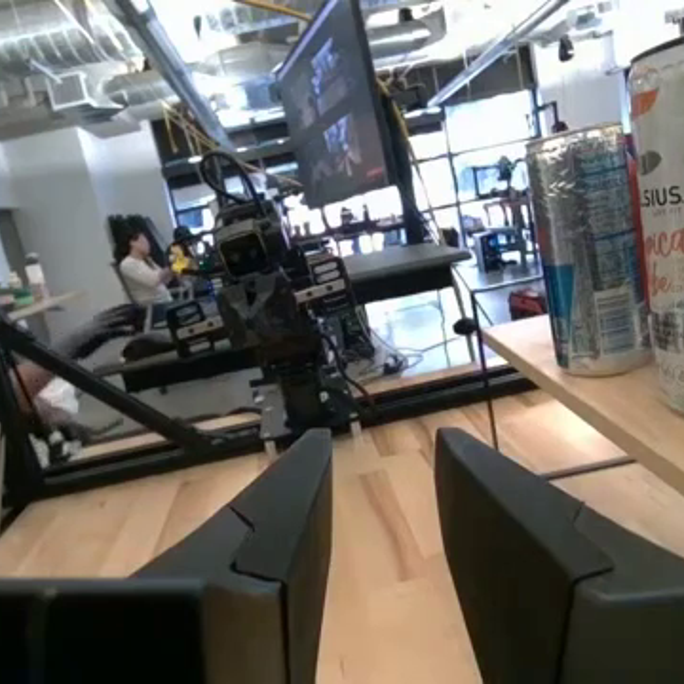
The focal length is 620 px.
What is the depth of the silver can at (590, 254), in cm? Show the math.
Physical span ≈ 13.4 cm
Edge pixels: (573, 131), (607, 374)
Span in pixels = √((607 - 573)² + (374 - 131)²) = 245 px
Depth = focal length × physical span / span in pixels = 620 × 13.4 / 245 = 33.9 cm
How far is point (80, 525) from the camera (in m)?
0.660
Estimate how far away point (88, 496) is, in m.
0.736
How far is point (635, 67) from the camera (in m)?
0.251
